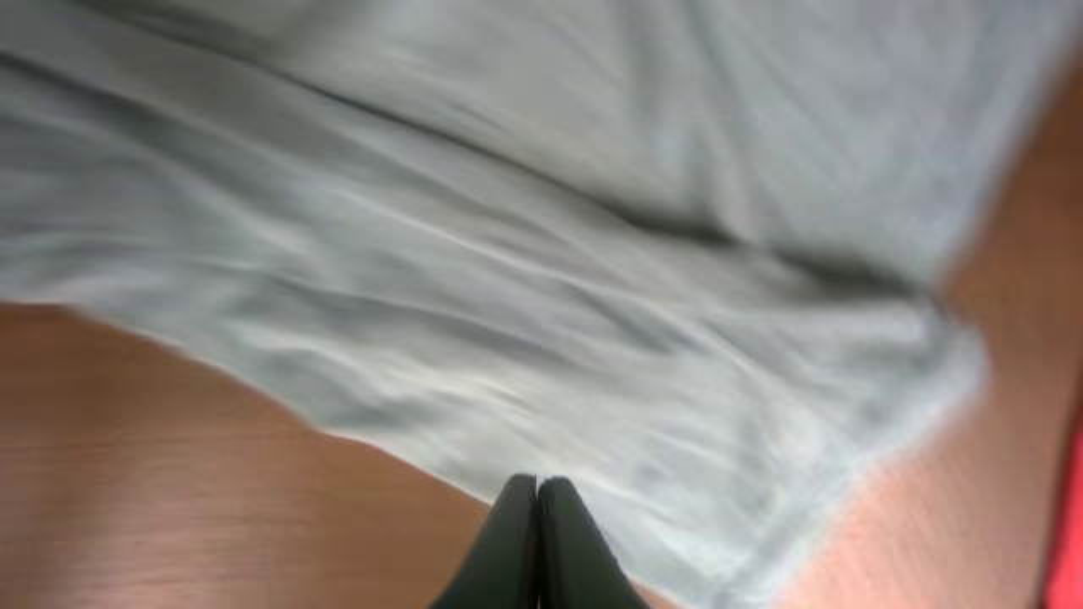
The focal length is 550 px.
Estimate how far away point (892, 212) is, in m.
0.210
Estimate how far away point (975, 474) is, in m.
0.232
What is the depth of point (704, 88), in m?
0.201
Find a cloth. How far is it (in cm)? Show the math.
Location: (559, 234)
Opposite edges: (63, 303), (936, 303)
Size in pixels = 936 - 63 = 873 px
Physical size ≈ 35.0 cm
Distance from the camera = focal length · physical size / size in pixels = 550 · 35.0 / 873 = 22.1 cm
